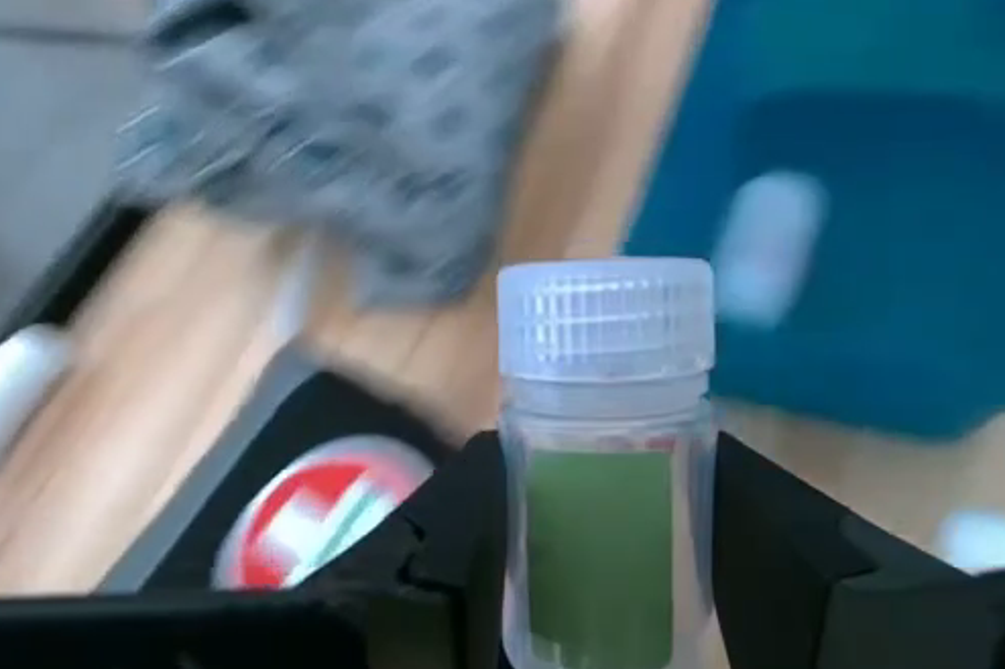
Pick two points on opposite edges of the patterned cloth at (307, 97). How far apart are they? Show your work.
Real span ≈ 16.4 cm
Edge pixels: (147, 49), (511, 160)
Span in pixels = √((511 − 147)² + (160 − 49)²) = 381 px
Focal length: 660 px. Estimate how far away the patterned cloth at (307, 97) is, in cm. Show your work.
Depth = focal length × real span / span in pixels = 660 × 16.4 / 381 = 28.4 cm
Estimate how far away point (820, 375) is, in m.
0.196
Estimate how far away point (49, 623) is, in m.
0.035
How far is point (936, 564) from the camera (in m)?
0.064
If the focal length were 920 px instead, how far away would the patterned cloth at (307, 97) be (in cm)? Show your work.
Depth = focal length × real span / span in pixels = 920 × 16.4 / 381 = 39.6 cm
